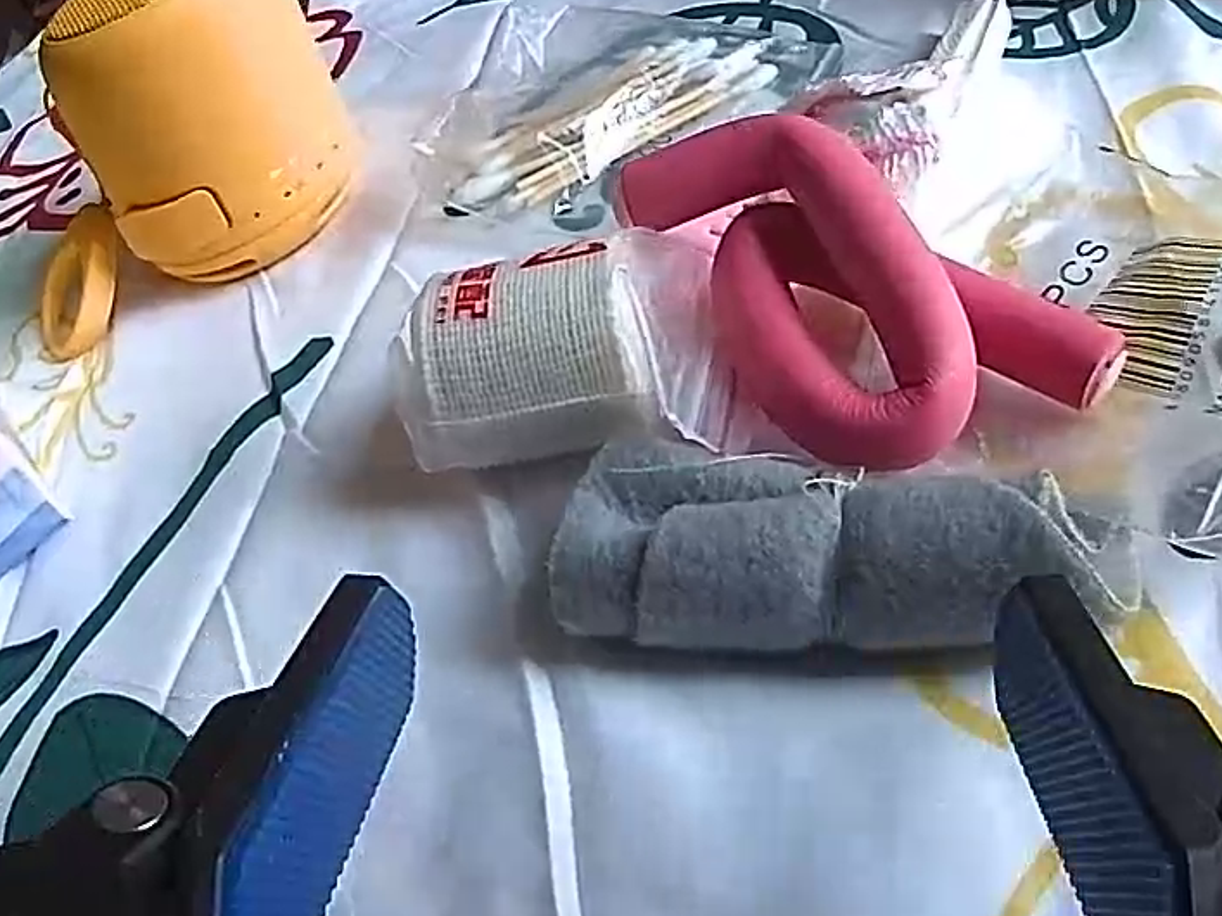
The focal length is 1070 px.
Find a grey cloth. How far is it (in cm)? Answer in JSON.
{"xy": [680, 547], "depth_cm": 14.9}
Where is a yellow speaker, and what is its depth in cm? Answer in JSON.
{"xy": [180, 71], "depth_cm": 22.8}
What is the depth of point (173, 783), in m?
0.077
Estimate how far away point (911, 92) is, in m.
0.240
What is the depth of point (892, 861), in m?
0.130
